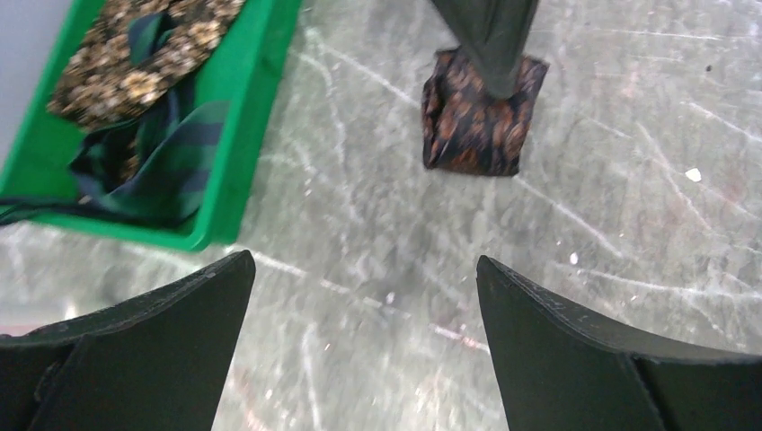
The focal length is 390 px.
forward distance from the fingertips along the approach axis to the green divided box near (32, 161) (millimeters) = 197
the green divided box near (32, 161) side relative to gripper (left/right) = left
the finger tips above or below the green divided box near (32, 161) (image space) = below
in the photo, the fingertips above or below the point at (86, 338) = above
